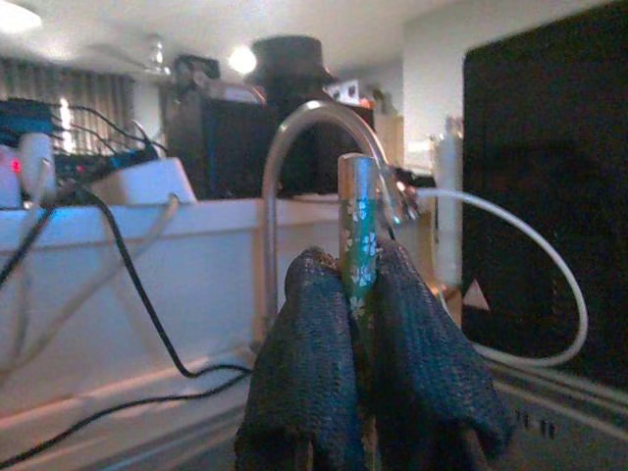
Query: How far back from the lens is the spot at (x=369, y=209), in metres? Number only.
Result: 0.081
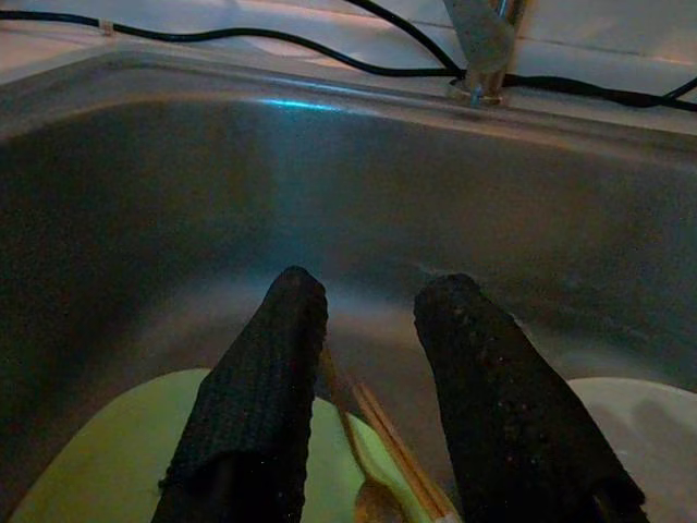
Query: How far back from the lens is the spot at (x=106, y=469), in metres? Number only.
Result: 0.226
